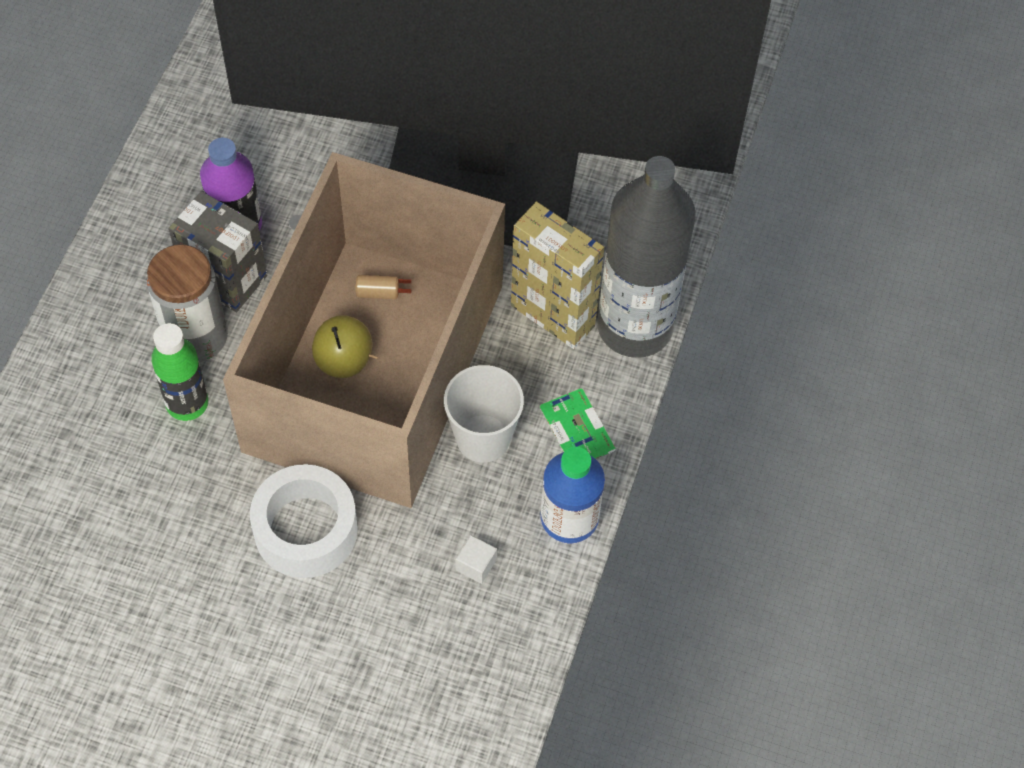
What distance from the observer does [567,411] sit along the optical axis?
2.066 meters

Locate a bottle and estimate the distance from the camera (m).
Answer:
(645,261), 1.921 m

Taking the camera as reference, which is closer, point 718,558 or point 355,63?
point 355,63

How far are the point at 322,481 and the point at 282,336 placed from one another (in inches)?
6.76

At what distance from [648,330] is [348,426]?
37.4 centimetres

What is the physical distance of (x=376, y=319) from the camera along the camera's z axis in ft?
6.937

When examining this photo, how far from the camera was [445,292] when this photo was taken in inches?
83.98

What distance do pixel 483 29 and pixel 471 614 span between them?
618 mm

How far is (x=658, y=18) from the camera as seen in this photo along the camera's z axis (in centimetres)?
189.4

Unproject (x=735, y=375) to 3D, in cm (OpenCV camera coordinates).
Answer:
(36.8, -1.4, 304.7)

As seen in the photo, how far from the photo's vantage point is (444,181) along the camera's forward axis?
2198mm

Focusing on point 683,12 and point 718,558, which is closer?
point 683,12

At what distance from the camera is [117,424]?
2.048 metres

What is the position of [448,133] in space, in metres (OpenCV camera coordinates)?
(-0.073, -0.288, 2.128)

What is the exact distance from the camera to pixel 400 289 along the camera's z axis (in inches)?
82.99

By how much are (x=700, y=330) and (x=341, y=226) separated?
1.096m

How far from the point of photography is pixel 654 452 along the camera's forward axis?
9.767 ft

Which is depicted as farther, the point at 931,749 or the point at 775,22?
the point at 931,749
